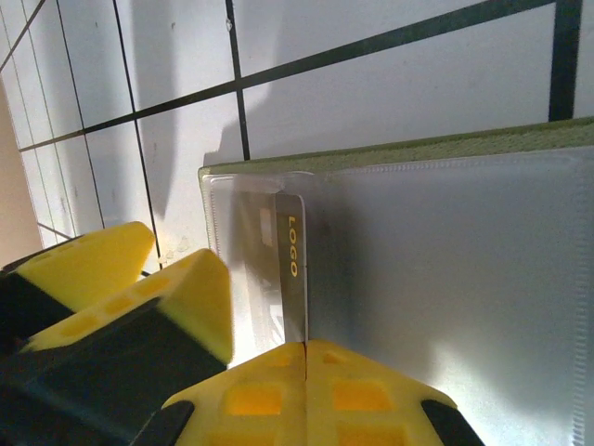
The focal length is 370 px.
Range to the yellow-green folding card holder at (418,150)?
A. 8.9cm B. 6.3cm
A
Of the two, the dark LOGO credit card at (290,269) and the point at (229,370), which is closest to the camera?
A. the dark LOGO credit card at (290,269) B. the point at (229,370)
B
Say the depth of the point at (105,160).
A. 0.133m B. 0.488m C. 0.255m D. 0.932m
C
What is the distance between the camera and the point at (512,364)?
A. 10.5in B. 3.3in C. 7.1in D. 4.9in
B
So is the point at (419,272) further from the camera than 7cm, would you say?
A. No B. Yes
B
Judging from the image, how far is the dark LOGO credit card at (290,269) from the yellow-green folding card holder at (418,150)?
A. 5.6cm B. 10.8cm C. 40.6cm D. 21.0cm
A
